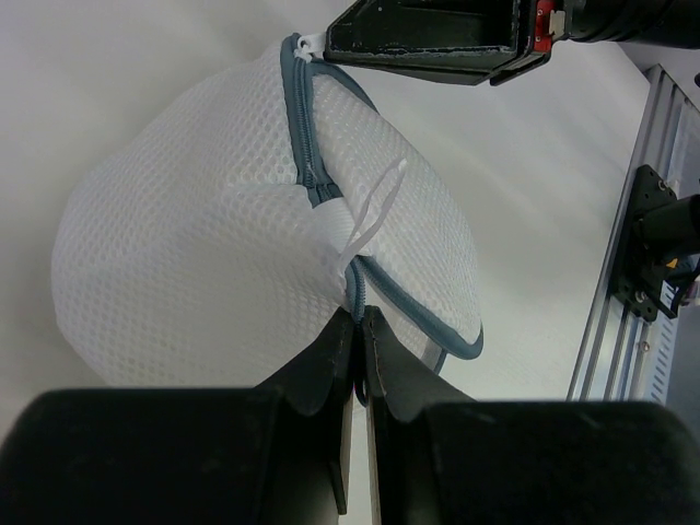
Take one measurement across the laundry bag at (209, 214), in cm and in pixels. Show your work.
Physical size ≈ 16.6 cm
Edges: (60, 226), (449, 196)
Size in the image = √((449 − 60)² + (226 − 196)²) = 390 px
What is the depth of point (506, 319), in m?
0.376
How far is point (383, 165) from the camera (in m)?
0.166
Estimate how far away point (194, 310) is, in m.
0.165
